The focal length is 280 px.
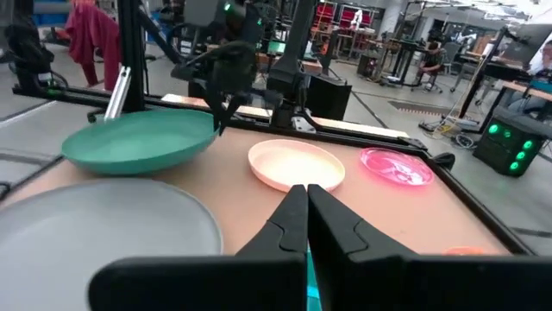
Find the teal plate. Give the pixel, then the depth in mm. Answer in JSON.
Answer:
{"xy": [139, 142], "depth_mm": 533}

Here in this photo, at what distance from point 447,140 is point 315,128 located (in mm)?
3662

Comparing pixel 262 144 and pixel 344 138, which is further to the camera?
pixel 344 138

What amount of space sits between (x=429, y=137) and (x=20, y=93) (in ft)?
12.968

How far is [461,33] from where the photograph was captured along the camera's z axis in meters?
4.553

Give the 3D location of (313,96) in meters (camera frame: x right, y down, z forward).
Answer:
(0.383, -0.623, 2.890)

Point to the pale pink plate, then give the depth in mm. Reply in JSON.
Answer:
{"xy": [295, 164], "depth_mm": 562}

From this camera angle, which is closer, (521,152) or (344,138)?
(344,138)

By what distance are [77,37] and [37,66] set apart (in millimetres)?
2261

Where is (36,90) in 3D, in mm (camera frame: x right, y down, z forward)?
(-584, -162, 677)

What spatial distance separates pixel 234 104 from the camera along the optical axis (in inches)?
17.85

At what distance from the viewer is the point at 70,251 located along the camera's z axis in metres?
0.300

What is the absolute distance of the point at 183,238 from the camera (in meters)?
0.341

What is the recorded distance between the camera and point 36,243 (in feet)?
0.992

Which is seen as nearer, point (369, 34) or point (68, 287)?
point (68, 287)

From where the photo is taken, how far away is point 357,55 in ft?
16.587

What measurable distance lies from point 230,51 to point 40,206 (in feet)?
1.028

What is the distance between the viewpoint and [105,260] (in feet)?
0.976

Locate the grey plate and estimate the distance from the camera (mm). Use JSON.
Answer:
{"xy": [96, 225], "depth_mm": 336}

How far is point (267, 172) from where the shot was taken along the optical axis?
51.8 cm
